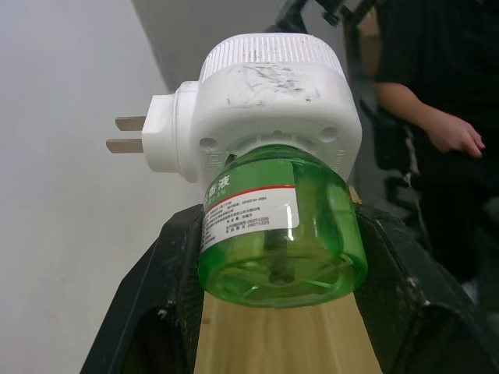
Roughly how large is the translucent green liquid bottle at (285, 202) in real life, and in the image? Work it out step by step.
Real size ≈ 4.4 cm
Opposite edges: (280, 307), (288, 146)
Apparent size = √((288 - 280)² + (307 - 146)²) = 161 px
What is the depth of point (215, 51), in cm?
10.3
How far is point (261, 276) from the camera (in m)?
0.070
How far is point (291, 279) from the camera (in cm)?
7.3
